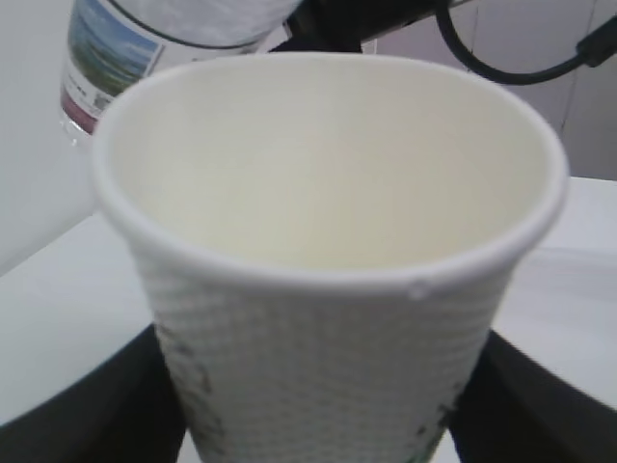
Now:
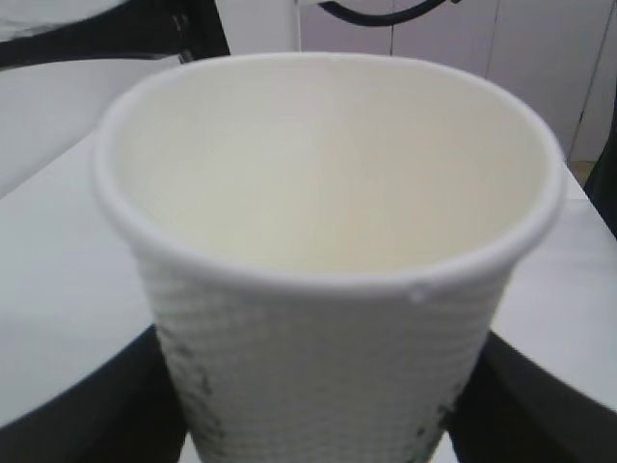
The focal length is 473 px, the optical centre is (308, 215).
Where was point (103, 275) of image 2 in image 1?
hidden
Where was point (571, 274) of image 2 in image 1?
out of view
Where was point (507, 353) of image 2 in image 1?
on the gripper
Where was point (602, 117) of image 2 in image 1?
out of view
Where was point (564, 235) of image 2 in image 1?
out of view
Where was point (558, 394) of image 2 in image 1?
on the gripper
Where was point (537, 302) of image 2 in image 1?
out of view
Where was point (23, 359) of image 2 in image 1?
hidden
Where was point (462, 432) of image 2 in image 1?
on the gripper
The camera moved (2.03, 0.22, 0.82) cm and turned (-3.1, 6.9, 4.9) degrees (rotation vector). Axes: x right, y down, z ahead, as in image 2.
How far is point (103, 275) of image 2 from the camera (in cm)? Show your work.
Same point in image 1: hidden, so can't triangulate
Depth ≈ 39.9 cm
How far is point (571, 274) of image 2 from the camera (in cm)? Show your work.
Same point in image 1: out of view, so can't triangulate
Depth ≈ 38.5 cm
